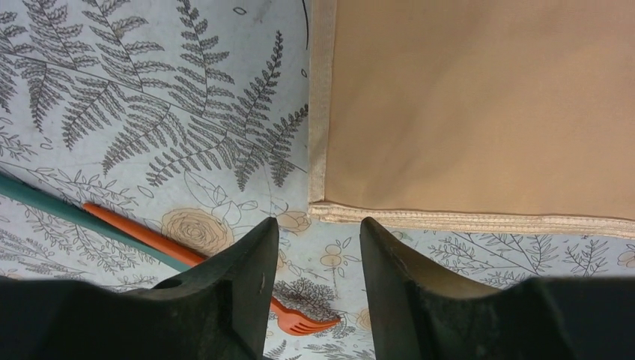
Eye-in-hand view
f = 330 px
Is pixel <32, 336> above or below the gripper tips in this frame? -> below
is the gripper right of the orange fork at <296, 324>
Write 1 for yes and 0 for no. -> 1
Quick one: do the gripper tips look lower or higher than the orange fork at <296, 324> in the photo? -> higher
